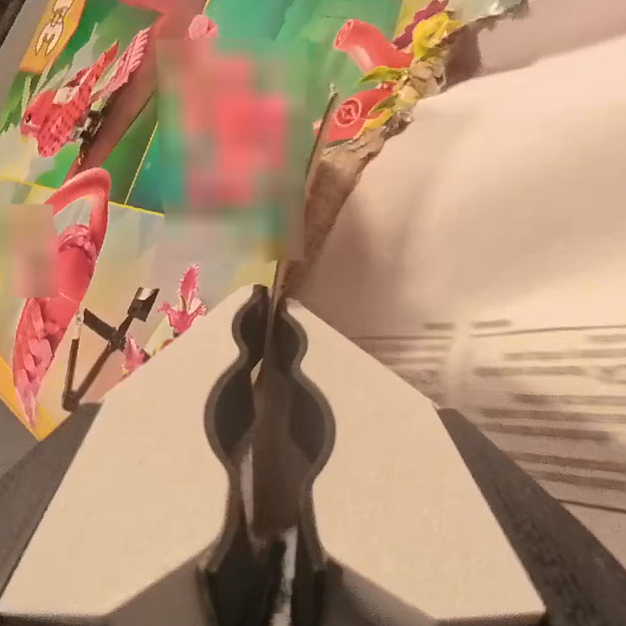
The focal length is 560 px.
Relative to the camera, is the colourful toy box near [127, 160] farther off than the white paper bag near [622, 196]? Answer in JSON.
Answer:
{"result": true}
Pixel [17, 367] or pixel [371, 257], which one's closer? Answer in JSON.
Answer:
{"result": "pixel [371, 257]"}
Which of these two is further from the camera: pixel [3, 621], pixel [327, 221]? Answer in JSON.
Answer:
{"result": "pixel [327, 221]"}
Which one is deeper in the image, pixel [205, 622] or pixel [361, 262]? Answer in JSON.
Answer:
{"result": "pixel [361, 262]"}
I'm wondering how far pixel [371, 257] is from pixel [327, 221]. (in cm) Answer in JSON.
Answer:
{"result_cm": 1.9}
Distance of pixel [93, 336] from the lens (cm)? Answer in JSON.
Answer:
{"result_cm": 20.0}
